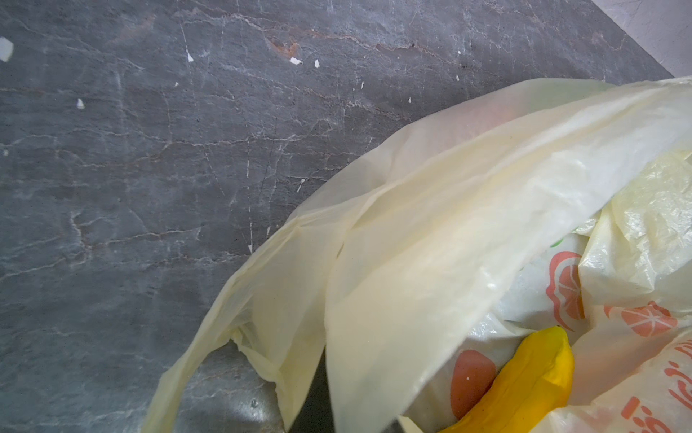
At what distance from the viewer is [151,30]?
130 mm

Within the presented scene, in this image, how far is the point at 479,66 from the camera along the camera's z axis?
219mm

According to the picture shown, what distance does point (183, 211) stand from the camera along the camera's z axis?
0.403 feet

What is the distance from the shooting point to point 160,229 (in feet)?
0.39

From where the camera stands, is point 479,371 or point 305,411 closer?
point 305,411

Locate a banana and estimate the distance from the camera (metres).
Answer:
[524, 377], 0.158 metres

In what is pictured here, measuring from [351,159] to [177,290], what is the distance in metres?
0.12

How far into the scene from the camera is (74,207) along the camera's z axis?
10.9 centimetres

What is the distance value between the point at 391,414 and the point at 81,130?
166mm

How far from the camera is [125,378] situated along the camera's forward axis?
10.6cm

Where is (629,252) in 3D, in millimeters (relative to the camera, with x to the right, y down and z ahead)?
(236, 36, 202)

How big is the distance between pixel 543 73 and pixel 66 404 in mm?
412

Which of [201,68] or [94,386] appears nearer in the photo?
[94,386]

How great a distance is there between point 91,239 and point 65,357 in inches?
1.80

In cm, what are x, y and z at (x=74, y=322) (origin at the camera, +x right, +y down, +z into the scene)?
(-11.5, 4.6, 10.3)

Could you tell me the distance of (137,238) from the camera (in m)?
0.12

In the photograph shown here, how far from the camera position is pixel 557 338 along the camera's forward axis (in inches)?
6.84

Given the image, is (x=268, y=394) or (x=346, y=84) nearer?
(x=268, y=394)
